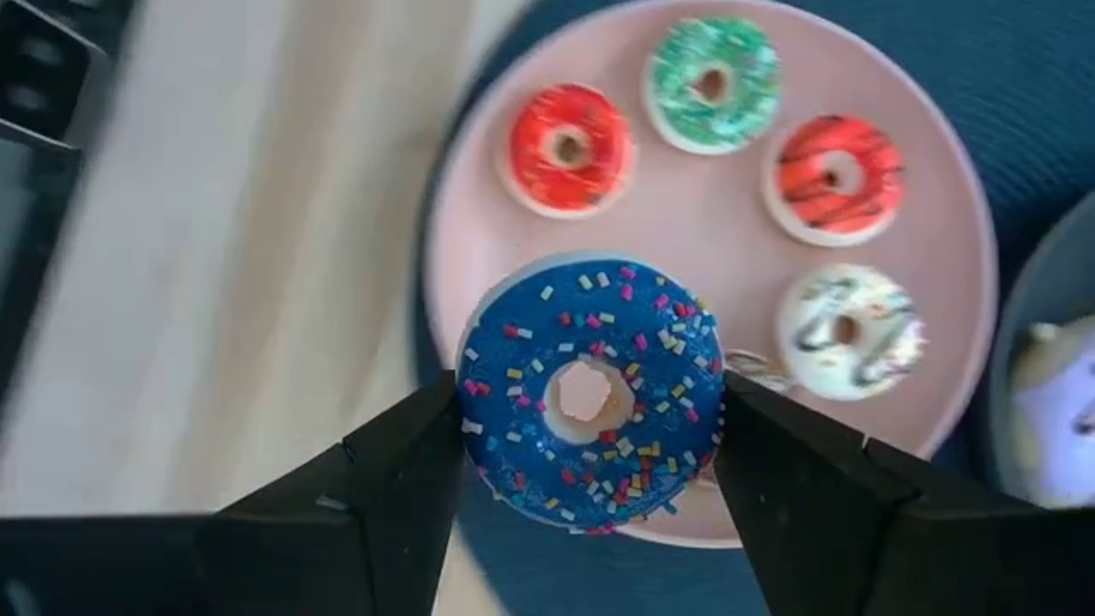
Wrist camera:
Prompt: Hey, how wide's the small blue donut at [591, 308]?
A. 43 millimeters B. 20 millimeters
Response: A. 43 millimeters

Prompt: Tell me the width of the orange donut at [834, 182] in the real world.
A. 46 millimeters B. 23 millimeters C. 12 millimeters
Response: A. 46 millimeters

